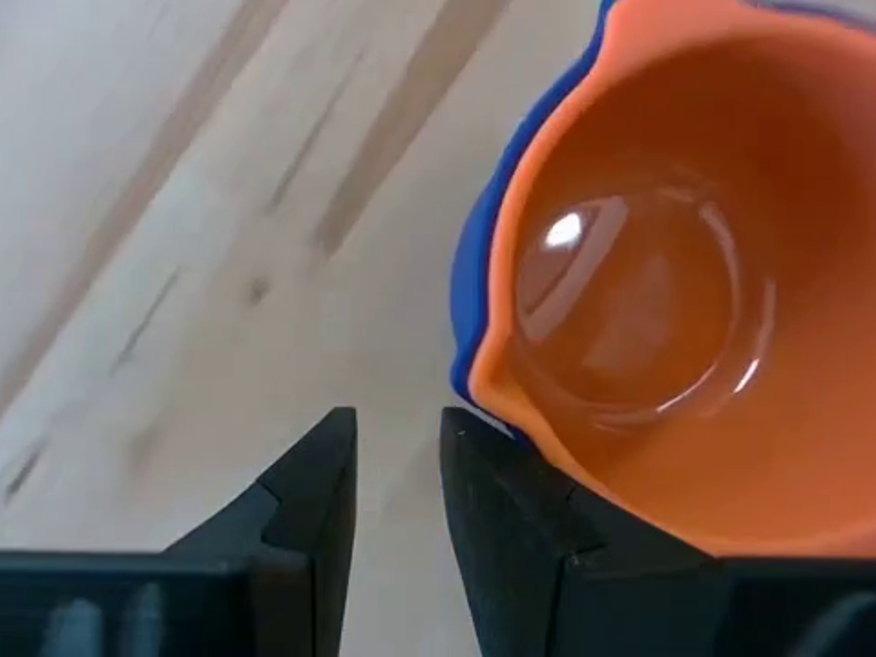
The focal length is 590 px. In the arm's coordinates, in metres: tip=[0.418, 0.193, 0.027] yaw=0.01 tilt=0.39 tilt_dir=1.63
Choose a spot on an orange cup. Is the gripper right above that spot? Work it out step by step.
Orange cup: pixel (703, 362)
Going straight down, the gripper lands at: (398, 418)
Gap right in the picture ≈ 0.067 m
Gap up in the picture ≈ 0.012 m
Picture right, in the arm's axes = (cos(yaw), sin(yaw)) = (cos(0.01), sin(0.01)) = (1.000, 0.010)
Picture up, in the arm's axes = (-sin(yaw), cos(yaw)) = (-0.010, 1.000)
Move = gap right × picture right + gap up × picture up = 0.067 × (1.000, 0.010) + 0.012 × (-0.010, 1.000) = (0.067, 0.013) m
Target = tip + move = (0.418, 0.193) + (0.067, 0.013) = (0.485, 0.206) m
Distance to move = √(0.067² + 0.013²) = 0.068 m
Lined up (within 0.02 m)? 0.068 ≥ 0.02, so no
